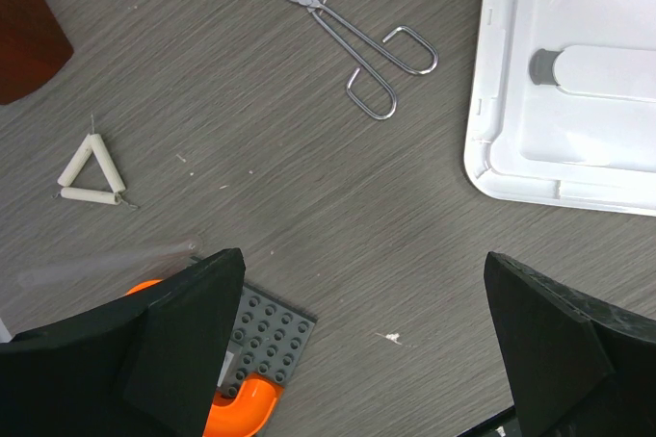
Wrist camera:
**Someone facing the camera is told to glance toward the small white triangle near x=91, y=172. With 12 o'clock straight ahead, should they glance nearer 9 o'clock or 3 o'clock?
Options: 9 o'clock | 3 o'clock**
3 o'clock

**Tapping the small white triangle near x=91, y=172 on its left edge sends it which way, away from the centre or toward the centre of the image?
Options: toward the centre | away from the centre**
toward the centre

